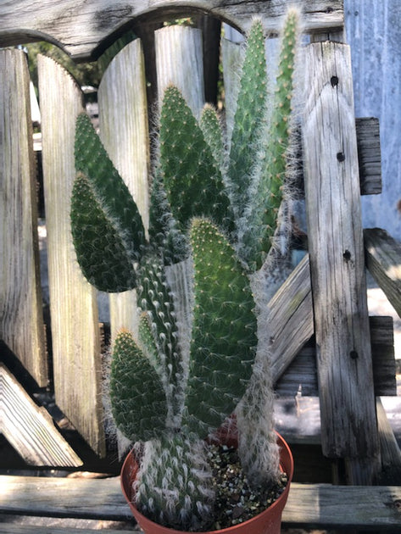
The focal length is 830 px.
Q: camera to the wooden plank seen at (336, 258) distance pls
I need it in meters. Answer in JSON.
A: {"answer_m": 0.971}
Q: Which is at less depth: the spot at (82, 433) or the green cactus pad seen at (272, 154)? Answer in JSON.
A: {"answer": "green cactus pad seen at (272, 154)"}
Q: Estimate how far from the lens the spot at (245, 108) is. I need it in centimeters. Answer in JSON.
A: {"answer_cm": 79.4}
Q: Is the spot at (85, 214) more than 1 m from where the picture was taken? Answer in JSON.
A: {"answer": false}
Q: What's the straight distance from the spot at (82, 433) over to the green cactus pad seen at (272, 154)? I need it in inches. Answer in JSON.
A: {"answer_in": 18.7}
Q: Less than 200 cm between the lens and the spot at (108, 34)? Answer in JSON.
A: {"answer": true}
